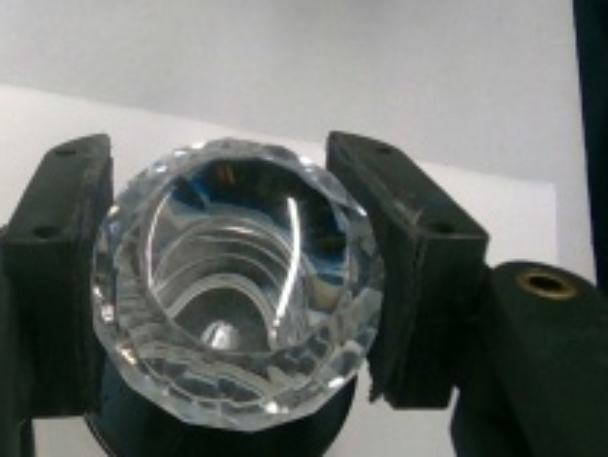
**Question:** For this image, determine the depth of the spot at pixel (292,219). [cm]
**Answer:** 8.6 centimeters.

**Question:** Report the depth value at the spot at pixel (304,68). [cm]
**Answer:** I'd say 16.2 centimeters.

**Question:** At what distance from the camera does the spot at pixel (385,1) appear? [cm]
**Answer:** The depth is 17.4 centimeters.

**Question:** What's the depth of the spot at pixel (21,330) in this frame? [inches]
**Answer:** I'd say 2.9 inches.

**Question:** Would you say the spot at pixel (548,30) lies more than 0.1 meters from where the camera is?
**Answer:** yes

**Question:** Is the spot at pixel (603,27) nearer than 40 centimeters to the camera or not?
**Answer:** yes

